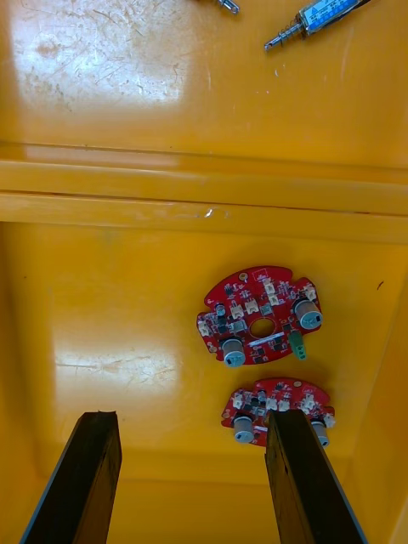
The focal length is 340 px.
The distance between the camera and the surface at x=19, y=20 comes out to 19.5 centimetres.
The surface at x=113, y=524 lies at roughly 29.9 centimetres from the camera.
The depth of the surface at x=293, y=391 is 26.8 centimetres.
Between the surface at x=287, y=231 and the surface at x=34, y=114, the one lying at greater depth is the surface at x=34, y=114.
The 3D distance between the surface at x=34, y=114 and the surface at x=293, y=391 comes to 27.6 centimetres.
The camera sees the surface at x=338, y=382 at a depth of 28.2 centimetres.
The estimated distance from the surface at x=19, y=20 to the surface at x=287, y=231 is 19.8 centimetres.
